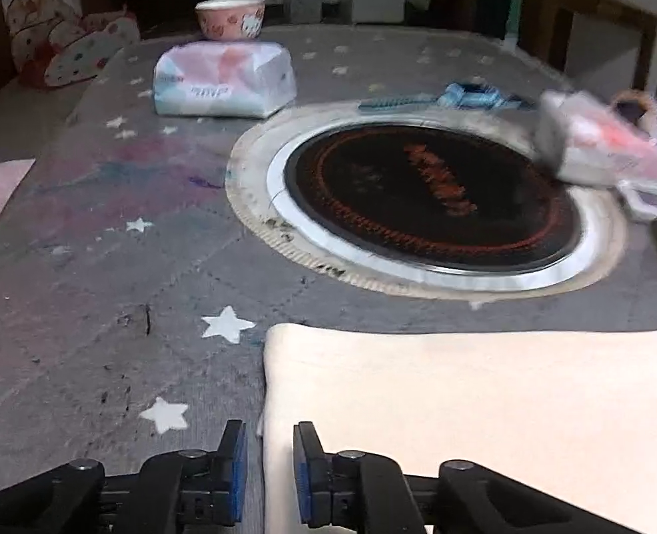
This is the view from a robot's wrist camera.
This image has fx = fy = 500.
Q1. Judging from the image, how far is the spot at <371, 216> from the spot at <35, 409>? Use m. Format: JSON
A1. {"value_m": 0.231}

Q2. Report the depth value at the spot at <69, 62>. Use m. Format: JSON
A2. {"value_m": 2.646}

Q3. Of the spot at <489, 411> and the spot at <371, 216>, which one is farther from the camera? Format: JSON
A3. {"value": "spot at <371, 216>"}

